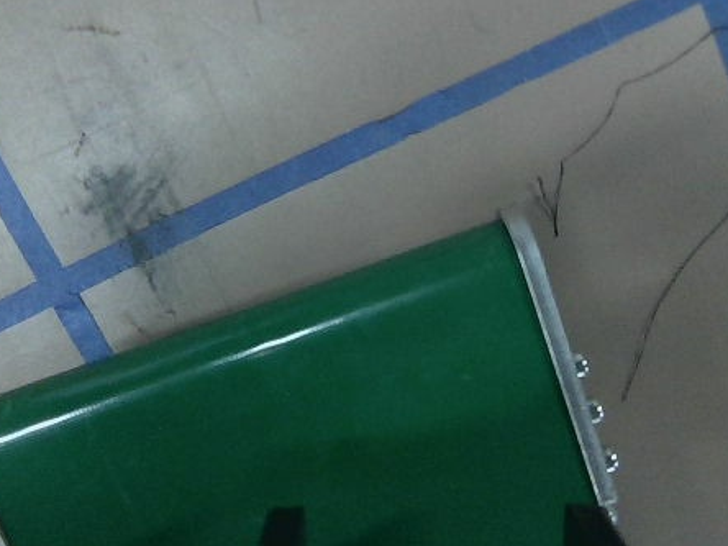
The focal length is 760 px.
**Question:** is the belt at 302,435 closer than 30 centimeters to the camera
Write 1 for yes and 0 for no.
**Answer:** 1

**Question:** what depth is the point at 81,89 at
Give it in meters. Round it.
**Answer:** The distance from the camera to the point at 81,89 is 0.25 meters.

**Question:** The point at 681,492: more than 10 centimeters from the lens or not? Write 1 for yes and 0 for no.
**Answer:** 1

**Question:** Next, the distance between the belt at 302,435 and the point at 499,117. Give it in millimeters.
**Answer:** The point at 499,117 lies at a distance from the belt at 302,435 of about 127 millimeters.

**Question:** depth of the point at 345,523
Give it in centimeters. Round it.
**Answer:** Seen from the camera, the point at 345,523 lies at a depth of 20 centimeters.

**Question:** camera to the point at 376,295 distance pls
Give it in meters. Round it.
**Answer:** The point at 376,295 sits 0.20 meters from the camera.

